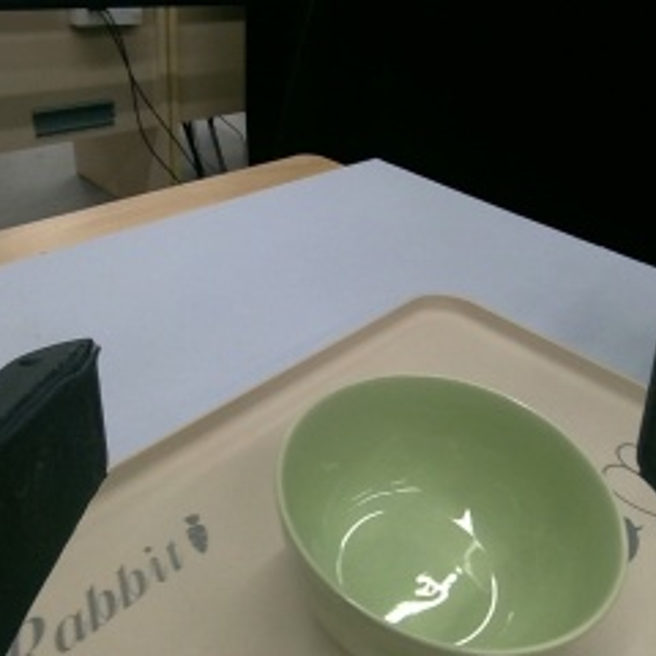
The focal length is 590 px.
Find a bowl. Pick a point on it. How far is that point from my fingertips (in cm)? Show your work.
Where the fingertips would meet: pixel (360, 362), depth ≈ 11.2 cm
Bowl: pixel (452, 515), depth ≈ 26.1 cm
Ahead = object depth − fingertip depth = 26.1 − 11.2 = 14.9 cm
Right of the fingertips ≈ 5.5 cm
Down from the fingertips ≈ 7.7 cm
Total distance = √(ahead² + right² + down²) = √(14.9² + 5.5² + 7.7²) = 17.7 cm
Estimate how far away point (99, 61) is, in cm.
136.4
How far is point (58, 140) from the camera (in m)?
1.391
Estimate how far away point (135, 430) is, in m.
0.302
